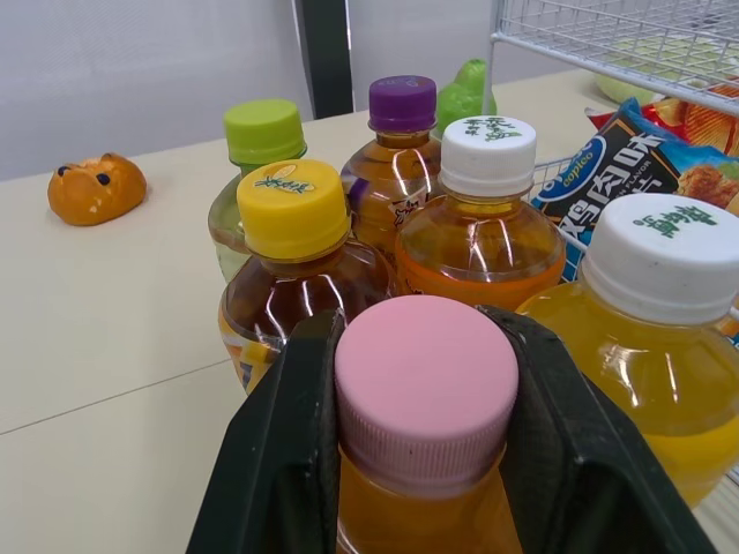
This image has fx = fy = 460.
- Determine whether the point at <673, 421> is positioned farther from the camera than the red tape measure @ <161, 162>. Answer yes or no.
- I don't see a red tape measure.
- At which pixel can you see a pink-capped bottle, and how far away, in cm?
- <426, 394>, 7.1 centimeters
